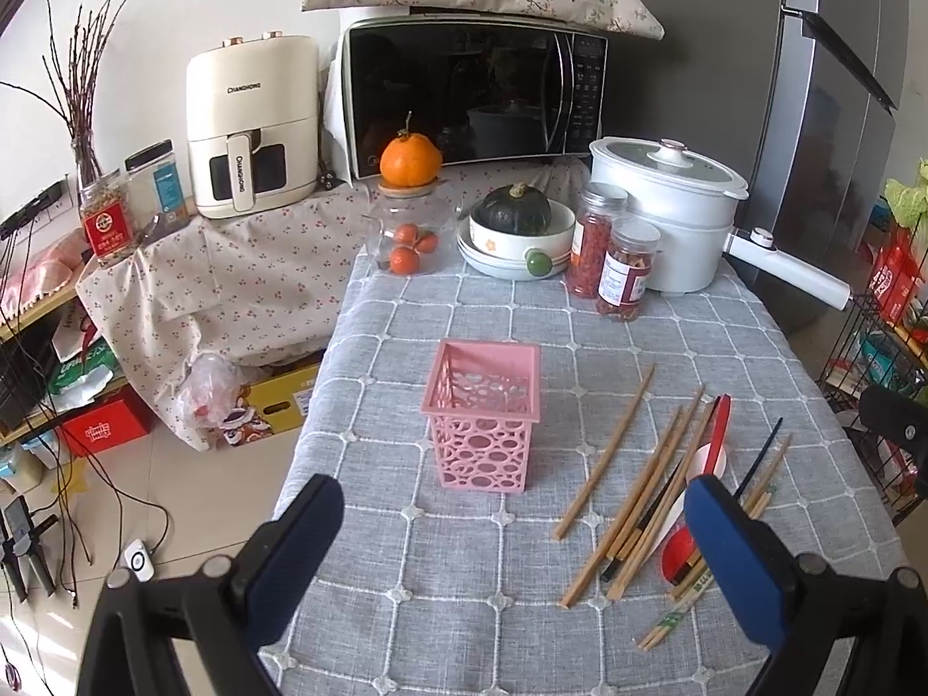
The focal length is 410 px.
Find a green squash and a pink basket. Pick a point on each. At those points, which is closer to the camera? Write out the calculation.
Green squash: at (520, 208), depth ≈ 51.4 cm
Pink basket: at (483, 387), depth ≈ 33.4 cm
Comparison: 33.4 < 51.4
Answer: pink basket
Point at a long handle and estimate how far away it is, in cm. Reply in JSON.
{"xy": [781, 265], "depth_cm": 46.5}
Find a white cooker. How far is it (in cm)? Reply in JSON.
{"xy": [686, 193], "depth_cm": 43.2}
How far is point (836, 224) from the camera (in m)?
0.760
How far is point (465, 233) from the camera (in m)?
0.564
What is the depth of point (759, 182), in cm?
58.1
